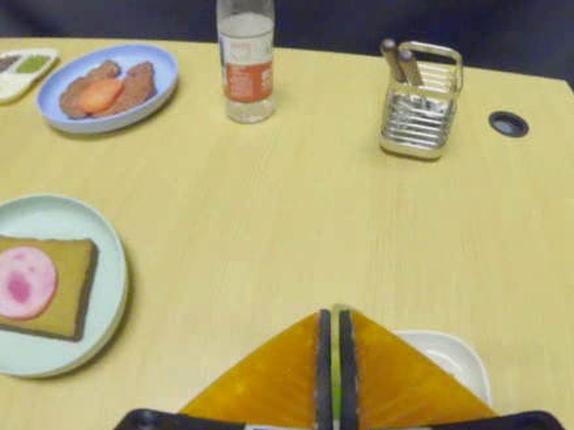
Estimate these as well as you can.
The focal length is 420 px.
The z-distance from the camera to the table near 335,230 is 38.8 cm.
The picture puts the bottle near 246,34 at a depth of 39.5 cm.
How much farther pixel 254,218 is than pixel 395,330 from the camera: 8.9 cm.
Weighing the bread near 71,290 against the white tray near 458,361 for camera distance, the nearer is the white tray.
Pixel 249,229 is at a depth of 39.2 cm.
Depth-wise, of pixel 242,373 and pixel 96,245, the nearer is pixel 242,373.
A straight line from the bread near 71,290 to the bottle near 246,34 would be 32.9 cm long.
